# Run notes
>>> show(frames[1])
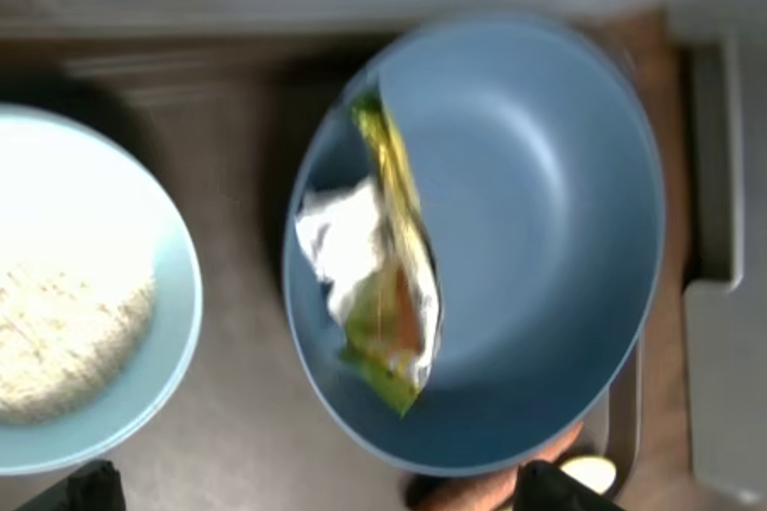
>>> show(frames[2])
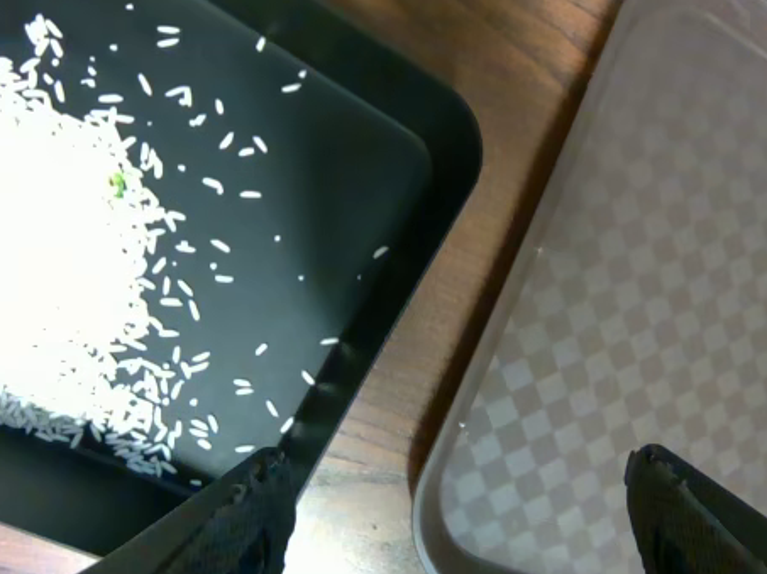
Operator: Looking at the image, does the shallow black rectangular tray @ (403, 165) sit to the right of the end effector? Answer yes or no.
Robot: no
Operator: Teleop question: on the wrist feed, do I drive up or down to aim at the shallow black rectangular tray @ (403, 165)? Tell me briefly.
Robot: Up.
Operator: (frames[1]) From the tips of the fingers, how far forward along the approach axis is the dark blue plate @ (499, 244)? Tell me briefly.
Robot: 21.0 cm along the approach axis.
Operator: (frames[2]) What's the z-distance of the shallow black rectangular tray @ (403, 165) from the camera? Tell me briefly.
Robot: 22.4 cm or so.
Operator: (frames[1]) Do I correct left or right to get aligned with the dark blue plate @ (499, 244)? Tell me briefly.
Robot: Looks like right.
